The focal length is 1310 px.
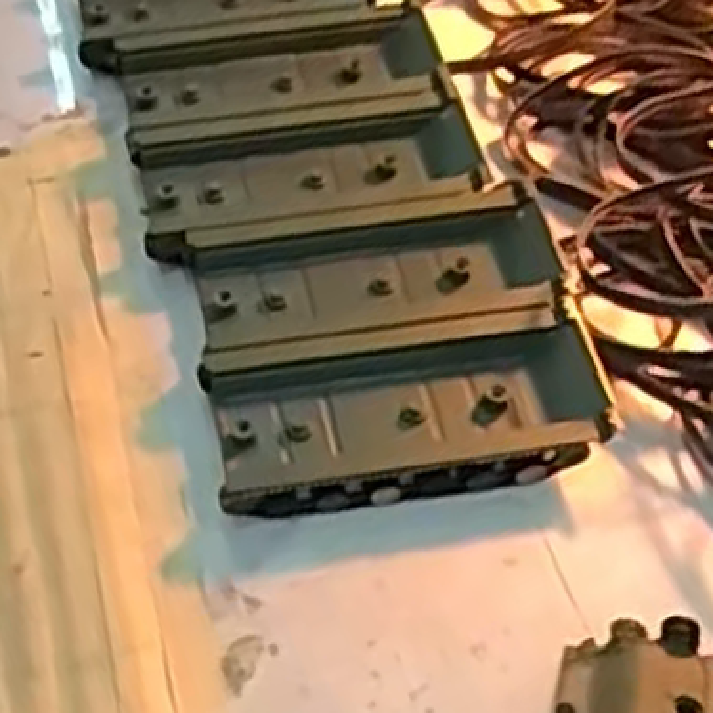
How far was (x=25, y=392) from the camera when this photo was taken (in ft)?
1.109

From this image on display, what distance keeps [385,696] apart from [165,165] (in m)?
0.173

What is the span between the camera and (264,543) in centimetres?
32.5

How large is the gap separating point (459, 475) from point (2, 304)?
0.134 meters

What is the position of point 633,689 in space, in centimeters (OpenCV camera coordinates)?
(5.9, 7.1, 28.8)

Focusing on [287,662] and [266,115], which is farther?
[266,115]

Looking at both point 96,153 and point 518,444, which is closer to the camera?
point 518,444

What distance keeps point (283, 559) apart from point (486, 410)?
0.218ft

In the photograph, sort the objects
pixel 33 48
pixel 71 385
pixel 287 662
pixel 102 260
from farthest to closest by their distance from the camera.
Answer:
pixel 33 48 > pixel 102 260 > pixel 71 385 > pixel 287 662

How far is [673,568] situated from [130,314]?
6.26 inches

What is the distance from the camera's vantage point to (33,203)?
0.389m

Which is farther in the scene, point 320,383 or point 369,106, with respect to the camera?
point 369,106

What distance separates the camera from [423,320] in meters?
0.352

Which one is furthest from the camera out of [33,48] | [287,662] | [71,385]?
[33,48]

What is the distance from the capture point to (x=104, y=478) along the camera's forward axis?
0.327 metres

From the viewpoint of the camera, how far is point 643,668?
11.52 inches

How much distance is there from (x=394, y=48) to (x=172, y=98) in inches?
2.90

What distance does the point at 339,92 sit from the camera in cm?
40.8

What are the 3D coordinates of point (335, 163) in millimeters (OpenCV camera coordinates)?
(-6, -57, 393)

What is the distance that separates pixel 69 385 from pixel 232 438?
4.7 centimetres

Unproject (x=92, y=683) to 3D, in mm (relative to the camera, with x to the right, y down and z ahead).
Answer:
(-59, 74, 290)

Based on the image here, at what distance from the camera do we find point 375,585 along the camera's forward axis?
31.9 centimetres

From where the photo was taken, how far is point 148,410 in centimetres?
34.5
